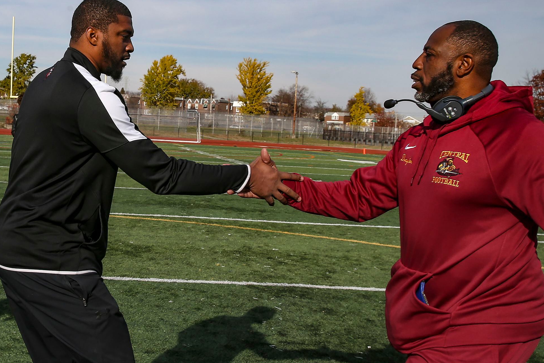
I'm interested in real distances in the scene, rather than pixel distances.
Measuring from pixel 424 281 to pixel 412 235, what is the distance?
0.66 feet

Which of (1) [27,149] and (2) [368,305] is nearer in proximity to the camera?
(1) [27,149]

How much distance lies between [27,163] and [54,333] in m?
0.73

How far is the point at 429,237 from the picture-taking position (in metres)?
2.54

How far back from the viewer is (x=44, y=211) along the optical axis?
8.26ft

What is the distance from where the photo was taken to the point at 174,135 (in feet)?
153

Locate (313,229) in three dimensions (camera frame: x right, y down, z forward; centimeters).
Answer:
(68, 80, 1024)

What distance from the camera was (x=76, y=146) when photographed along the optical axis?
2543mm

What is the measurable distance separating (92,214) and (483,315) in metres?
1.63

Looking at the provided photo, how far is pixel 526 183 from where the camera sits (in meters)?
2.27

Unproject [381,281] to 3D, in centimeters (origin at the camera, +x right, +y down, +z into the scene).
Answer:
(126, 116, 720)

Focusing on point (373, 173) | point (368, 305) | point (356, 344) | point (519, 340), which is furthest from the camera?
point (368, 305)

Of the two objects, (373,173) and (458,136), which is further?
(373,173)

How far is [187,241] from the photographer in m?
8.56

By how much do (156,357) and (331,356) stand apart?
137 centimetres

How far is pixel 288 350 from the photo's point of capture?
16.1 feet

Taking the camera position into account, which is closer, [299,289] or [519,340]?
[519,340]

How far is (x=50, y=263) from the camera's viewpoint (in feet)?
8.35

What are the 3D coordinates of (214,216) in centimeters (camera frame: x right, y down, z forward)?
(-101, 62, 1077)

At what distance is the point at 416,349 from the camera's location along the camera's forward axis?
2549mm

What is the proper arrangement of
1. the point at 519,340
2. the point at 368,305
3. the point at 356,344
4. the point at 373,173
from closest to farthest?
1. the point at 519,340
2. the point at 373,173
3. the point at 356,344
4. the point at 368,305

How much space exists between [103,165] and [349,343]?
321cm

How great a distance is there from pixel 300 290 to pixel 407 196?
159 inches
